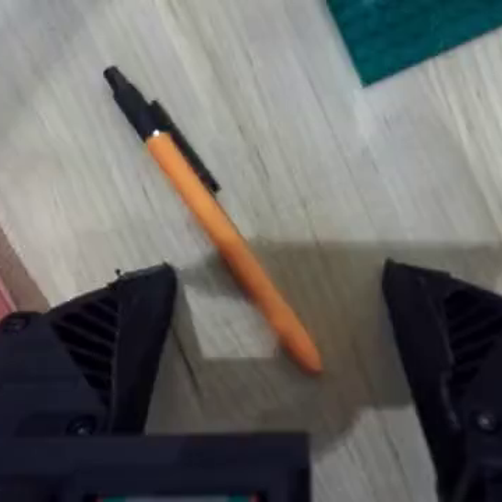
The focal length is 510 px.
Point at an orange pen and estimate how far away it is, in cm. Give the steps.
Location: (215, 222)
Edges: (114, 66), (320, 371)
Apparent span = √((320 − 114)² + (371 − 66)²) = 368 px
Physical span ≈ 14.9 cm
Depth = focal length × physical span ÷ apparent span = 510 × 14.9 ÷ 368 = 20.6 cm
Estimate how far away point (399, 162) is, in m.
0.209
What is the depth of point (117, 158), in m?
0.212
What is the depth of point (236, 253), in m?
0.203
